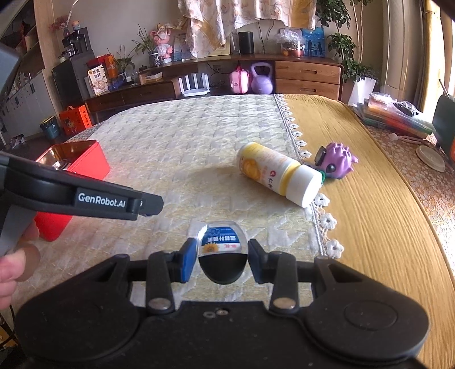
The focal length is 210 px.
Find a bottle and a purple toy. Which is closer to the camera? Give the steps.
Bottle: pixel (299, 182), depth ~ 21.5 cm
Purple toy: pixel (334, 159), depth ~ 24.4 cm
Compare the depths: 21.5 < 24.4
Answer: bottle
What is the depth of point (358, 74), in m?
1.143
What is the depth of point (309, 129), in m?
0.385
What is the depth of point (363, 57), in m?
1.142
